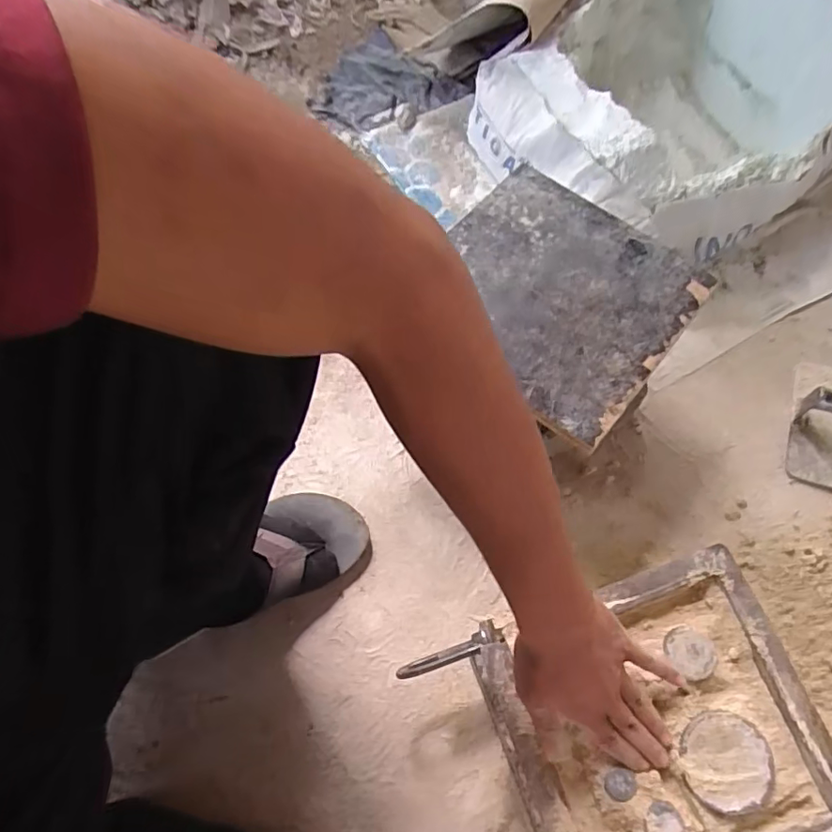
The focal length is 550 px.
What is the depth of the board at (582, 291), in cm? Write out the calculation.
Edges: (448, 234), (655, 369)
True size ≈ 24.1 cm
Size in pixels = sqrt((655 - 448)^2 + (369 - 234)^2) = 247 px
Distance = focal length * true size / size in pixels = 550 * 24.1 / 247 = 53.7 cm
